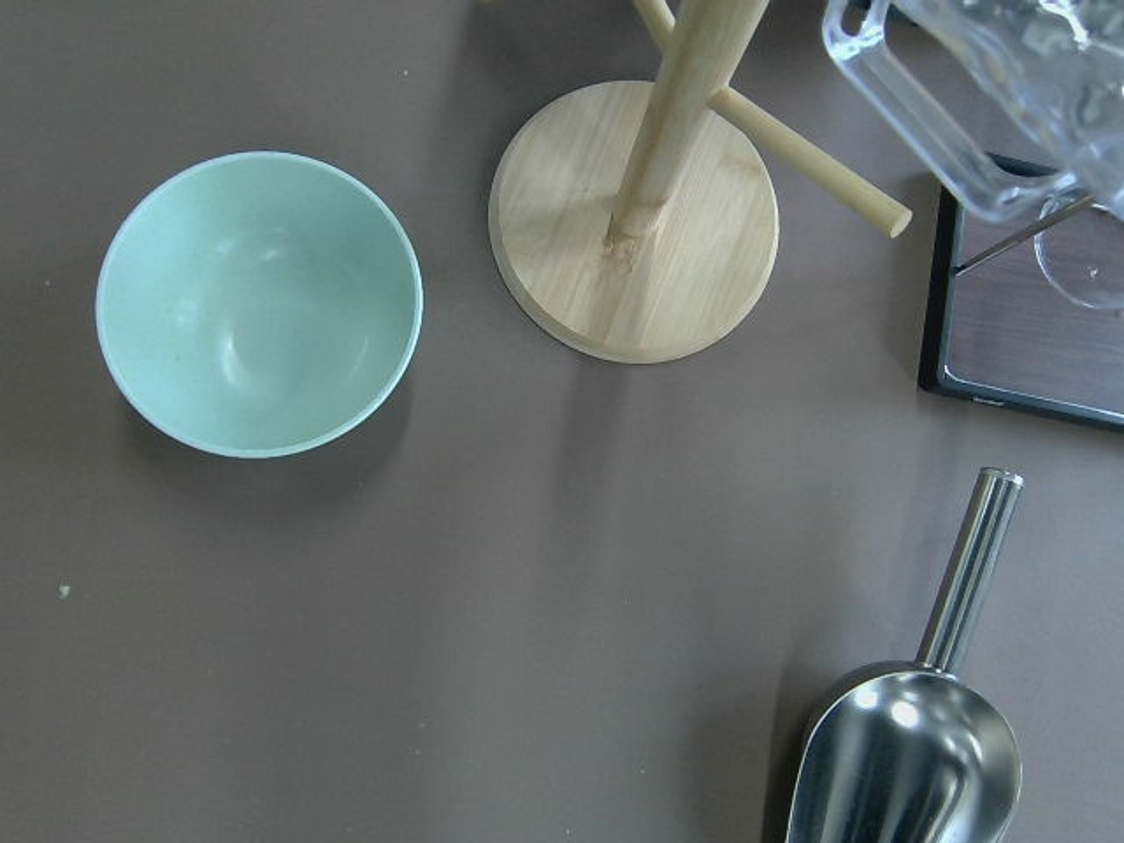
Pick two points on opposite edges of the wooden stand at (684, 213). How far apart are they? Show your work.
Real span ≈ 14.1 cm
Edge pixels: (599, 86), (749, 311)
Span in pixels = √((749 − 599)² + (311 − 86)²) = 270 px
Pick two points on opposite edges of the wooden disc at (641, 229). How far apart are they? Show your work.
Real span ≈ 14.7 cm
Edge pixels: (503, 159), (761, 291)
Span in pixels = √((761 − 503)² + (291 − 159)²) = 290 px
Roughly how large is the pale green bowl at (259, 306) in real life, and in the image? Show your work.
Real span ≈ 13.3 cm
Edge pixels: (113, 377), (402, 232)
Span in pixels = √((402 − 113)² + (377 − 232)²) = 323 px
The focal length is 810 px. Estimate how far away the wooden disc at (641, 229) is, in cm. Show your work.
Depth = focal length × real span / span in pixels = 810 × 14.7 / 290 = 41.1 cm
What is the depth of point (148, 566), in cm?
37.7
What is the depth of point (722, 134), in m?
0.426
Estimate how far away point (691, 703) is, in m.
0.389
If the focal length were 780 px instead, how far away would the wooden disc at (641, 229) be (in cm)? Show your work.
Depth = focal length × real span / span in pixels = 780 × 14.7 / 290 = 39.5 cm
